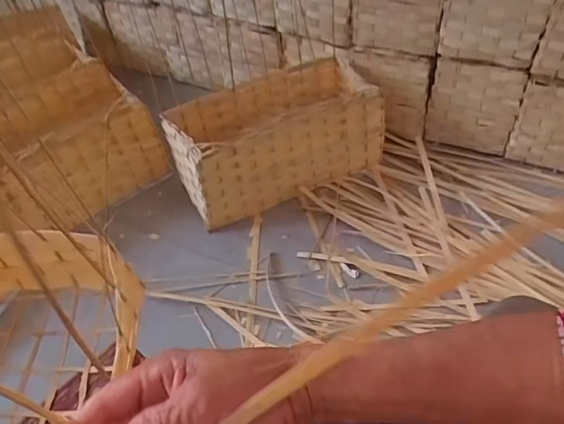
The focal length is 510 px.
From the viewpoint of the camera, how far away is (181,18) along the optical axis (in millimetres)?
1329

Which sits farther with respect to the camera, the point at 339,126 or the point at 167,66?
the point at 167,66

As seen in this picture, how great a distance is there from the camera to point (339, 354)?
0.316 metres

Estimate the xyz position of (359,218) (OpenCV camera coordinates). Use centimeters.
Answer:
(16.4, 1.3, 107.2)

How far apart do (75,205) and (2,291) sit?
1.955 feet

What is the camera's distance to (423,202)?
106.8 centimetres

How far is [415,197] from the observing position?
1094 mm

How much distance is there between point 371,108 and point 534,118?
320 mm

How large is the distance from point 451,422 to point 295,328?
0.610 meters

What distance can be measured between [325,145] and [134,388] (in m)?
0.844

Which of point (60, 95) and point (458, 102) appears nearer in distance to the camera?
point (458, 102)

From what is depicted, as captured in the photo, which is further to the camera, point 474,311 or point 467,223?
point 467,223

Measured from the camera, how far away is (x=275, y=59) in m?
1.374

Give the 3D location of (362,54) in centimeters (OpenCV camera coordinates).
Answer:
(19.3, -37.8, 121.2)

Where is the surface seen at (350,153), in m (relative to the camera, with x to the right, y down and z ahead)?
(0.151, -0.130, 1.118)

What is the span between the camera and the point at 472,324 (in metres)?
0.318

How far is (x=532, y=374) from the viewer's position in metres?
0.290

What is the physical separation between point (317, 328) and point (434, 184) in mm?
429

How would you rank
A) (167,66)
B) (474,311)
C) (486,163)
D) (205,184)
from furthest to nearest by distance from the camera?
(167,66) > (486,163) > (205,184) > (474,311)

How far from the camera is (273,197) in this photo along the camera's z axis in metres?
1.101

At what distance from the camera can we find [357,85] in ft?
3.852

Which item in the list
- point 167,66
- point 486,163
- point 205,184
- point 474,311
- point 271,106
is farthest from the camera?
point 167,66

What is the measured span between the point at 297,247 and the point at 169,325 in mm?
302
